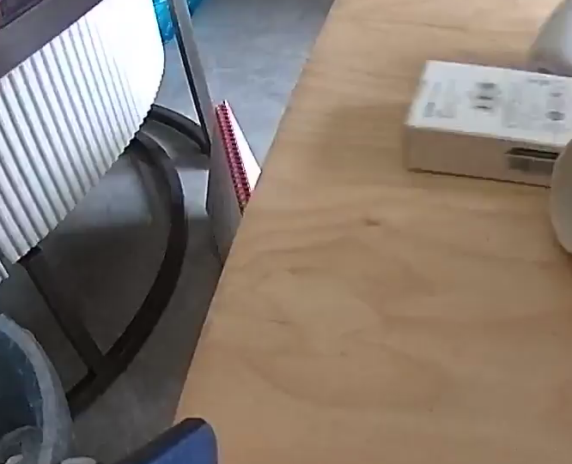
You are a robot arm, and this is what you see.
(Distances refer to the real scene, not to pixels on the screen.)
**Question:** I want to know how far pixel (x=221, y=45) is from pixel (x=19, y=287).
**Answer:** Around 62.7 cm.

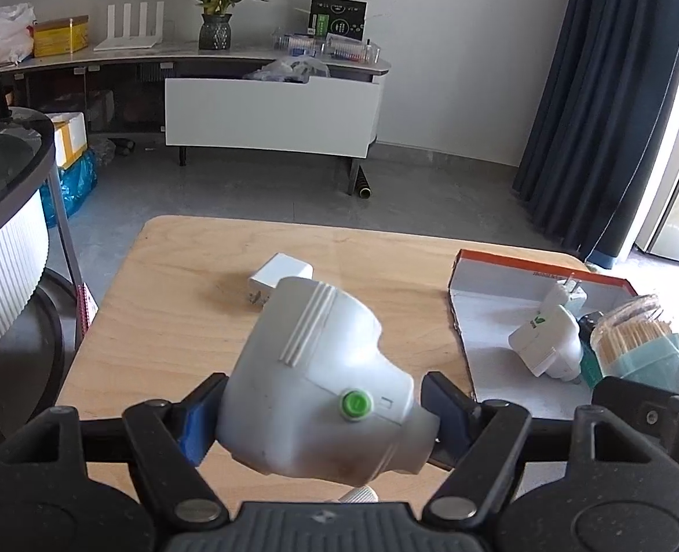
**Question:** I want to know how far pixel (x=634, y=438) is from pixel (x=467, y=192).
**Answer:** Around 164.0 cm.

